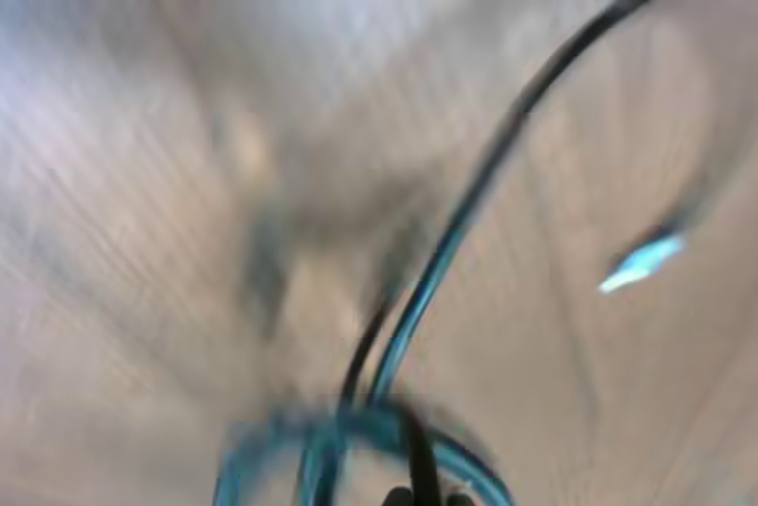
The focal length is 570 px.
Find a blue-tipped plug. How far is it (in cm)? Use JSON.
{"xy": [660, 245], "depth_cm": 25.9}
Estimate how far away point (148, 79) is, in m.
0.142
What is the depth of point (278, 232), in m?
0.192
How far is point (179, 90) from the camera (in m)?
0.146
